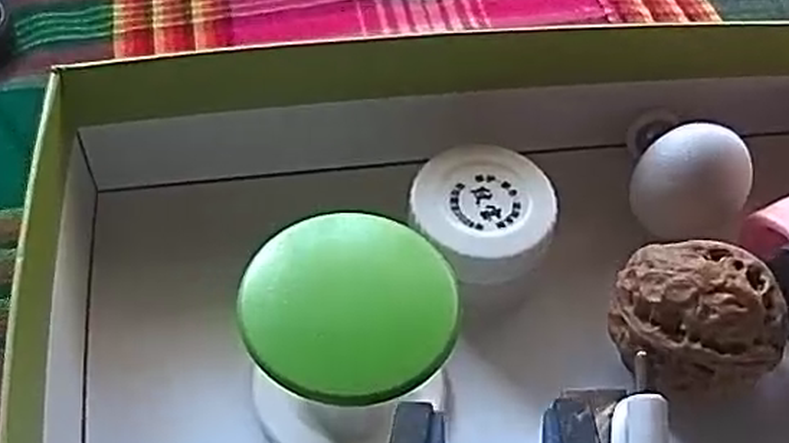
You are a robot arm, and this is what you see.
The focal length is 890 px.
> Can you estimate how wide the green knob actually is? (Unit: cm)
about 3.3 cm
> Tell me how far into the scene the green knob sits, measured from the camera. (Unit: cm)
about 12.8 cm
